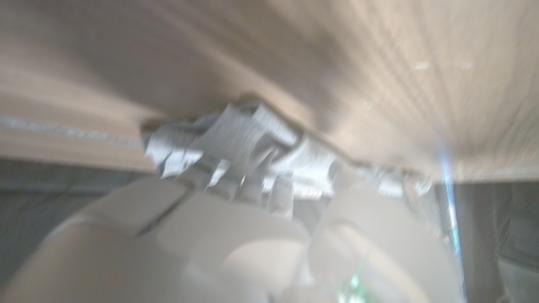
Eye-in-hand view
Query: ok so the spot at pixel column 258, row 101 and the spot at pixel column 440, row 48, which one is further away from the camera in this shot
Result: the spot at pixel column 258, row 101
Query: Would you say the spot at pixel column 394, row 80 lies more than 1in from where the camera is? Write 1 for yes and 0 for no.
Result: 1
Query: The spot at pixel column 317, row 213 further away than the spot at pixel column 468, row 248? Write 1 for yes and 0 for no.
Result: 0
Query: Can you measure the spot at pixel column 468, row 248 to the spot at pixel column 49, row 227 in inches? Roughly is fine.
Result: 73in
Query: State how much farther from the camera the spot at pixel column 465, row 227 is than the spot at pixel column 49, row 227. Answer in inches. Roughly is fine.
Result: 32in
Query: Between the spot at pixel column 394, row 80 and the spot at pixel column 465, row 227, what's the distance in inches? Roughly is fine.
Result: 65in
